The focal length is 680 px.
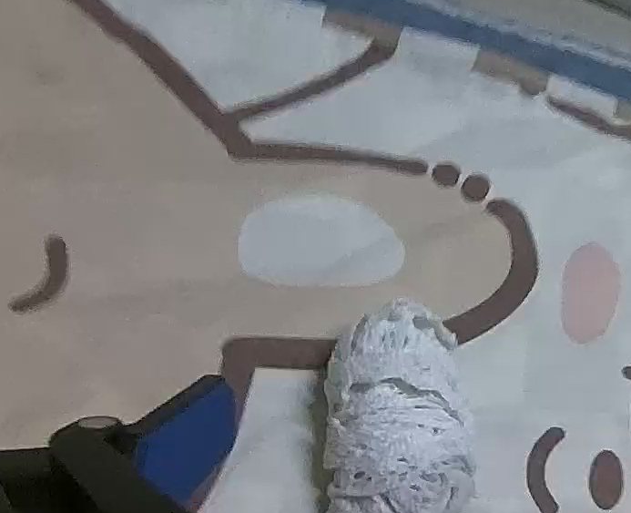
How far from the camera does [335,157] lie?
11.62 inches

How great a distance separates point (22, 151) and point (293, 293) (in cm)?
13.2

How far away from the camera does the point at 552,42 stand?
1.285ft

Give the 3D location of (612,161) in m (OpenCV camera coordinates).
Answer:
(0.145, -0.046, 0.309)

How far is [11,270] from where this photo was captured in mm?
243

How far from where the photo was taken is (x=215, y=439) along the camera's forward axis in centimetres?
13.6

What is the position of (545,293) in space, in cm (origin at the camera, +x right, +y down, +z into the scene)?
(9.4, 1.6, 26.9)

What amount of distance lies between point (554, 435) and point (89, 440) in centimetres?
18.7

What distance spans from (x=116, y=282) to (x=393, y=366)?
11.0 centimetres

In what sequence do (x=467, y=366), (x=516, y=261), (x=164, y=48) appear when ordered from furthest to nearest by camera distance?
(x=164, y=48)
(x=516, y=261)
(x=467, y=366)

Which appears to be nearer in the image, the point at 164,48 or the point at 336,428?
the point at 336,428

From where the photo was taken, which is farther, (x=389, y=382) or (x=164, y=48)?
(x=164, y=48)

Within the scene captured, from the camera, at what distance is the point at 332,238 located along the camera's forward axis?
0.894ft

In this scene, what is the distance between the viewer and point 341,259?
26.8cm

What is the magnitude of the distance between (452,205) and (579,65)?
6.21 inches

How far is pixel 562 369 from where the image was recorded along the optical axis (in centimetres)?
25.1

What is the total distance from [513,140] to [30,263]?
22.0 centimetres

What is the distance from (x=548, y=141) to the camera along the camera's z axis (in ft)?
1.01

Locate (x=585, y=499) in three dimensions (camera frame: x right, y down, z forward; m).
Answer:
(0.093, 0.089, 0.219)

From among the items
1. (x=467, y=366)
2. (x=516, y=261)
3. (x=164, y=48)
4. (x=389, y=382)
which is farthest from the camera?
(x=164, y=48)

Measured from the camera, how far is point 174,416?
12.3cm

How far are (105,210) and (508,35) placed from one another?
0.831 feet

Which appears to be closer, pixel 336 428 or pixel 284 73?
pixel 336 428
